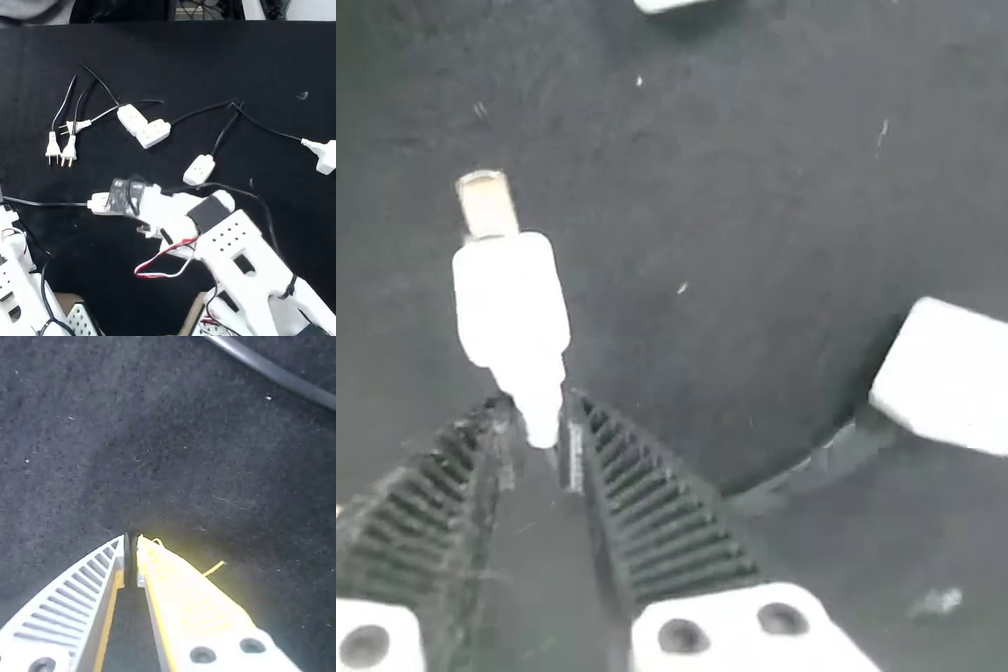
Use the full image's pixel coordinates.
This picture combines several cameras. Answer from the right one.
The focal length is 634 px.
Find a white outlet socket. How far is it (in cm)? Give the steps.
Pixel: (967, 379)
Endpoints: (945, 443), (987, 316)
Apparent size = sqrt((987 - 945)^2 + (443 - 316)^2) = 134 px
Physical size: about 3.8 cm
Depth = focal length * physical size / apparent size = 634 * 3.8 / 134 = 18.0 cm
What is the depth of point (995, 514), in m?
0.200
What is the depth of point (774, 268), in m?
0.167
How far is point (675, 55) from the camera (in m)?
0.148
